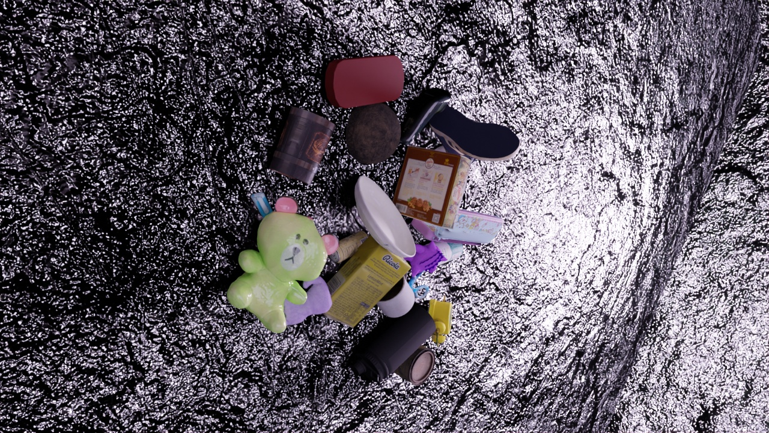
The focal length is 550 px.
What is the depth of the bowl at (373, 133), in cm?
105.1
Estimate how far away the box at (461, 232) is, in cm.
124.7
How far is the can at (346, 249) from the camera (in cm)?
107.7
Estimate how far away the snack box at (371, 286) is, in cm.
109.0
